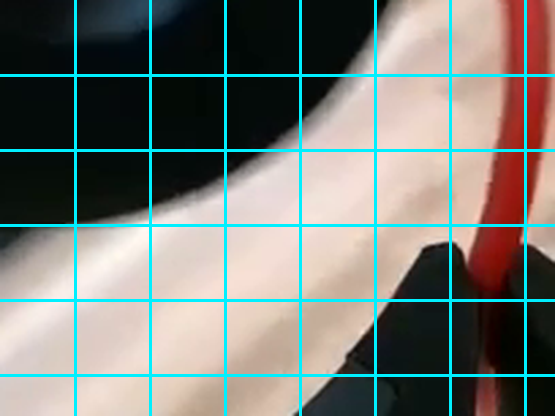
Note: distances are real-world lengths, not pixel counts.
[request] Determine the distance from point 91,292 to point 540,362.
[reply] About 37.3 centimetres
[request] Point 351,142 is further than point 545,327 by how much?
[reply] About 36.3 centimetres
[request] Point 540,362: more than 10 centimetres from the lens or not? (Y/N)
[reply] N
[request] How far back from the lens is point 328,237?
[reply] About 40.7 centimetres
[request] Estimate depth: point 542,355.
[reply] About 7.5 centimetres
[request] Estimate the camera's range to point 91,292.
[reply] About 43.1 centimetres
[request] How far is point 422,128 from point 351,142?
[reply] About 3.6 centimetres
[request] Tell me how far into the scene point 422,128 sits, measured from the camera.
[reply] About 43.1 centimetres
